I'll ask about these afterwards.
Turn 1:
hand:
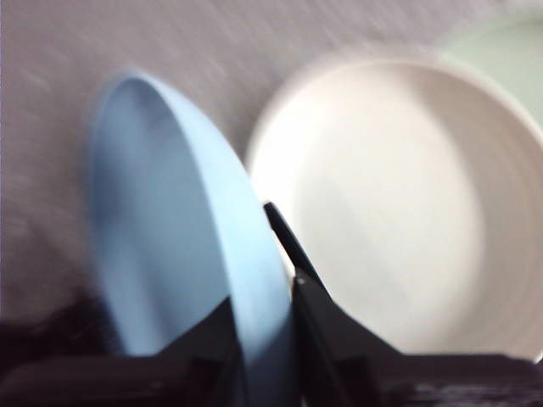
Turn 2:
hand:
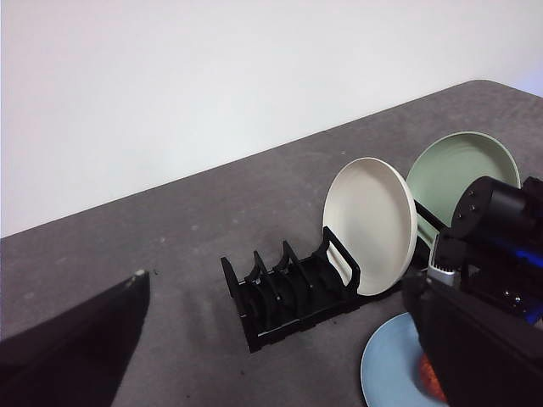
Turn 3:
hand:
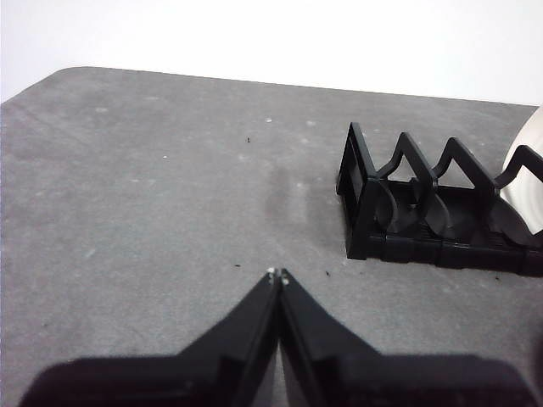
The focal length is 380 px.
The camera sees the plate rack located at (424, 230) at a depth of 34.4 cm.
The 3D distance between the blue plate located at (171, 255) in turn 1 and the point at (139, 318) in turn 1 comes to 5.1 cm.
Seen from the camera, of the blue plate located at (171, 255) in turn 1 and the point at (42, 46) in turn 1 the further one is the point at (42, 46) in turn 1.
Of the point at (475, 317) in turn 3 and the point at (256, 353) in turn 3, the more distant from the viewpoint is the point at (475, 317) in turn 3.
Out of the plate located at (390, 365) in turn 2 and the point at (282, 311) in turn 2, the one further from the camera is the point at (282, 311) in turn 2.
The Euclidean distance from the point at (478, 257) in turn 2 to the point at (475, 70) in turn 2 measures 96.3 cm.
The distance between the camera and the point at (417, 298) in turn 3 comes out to 29.7 cm.
